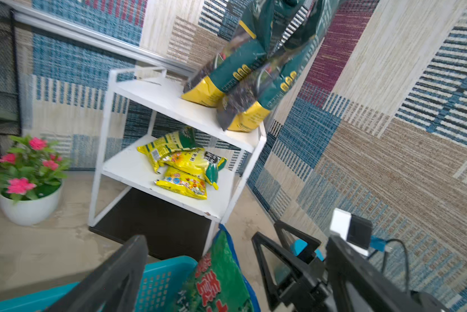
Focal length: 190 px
left/right + up/down from the gripper's centerline to the blue basket near column 165, row 274
Measure in cm. Count right and down as positive.
Answer: (-13, 27)
Sideways adjustment for the yellow fertilizer bag near column 178, row 182, in cm? Count right as positive.
Answer: -13
After going 10 cm forward, am I still short of the blue basket near column 165, row 274? Answer yes or no.
Answer: Yes
Given the gripper's current pointing direction, how far ahead of the fingertips is the yellow fertilizer bag near column 178, row 182, in cm?
Answer: 26
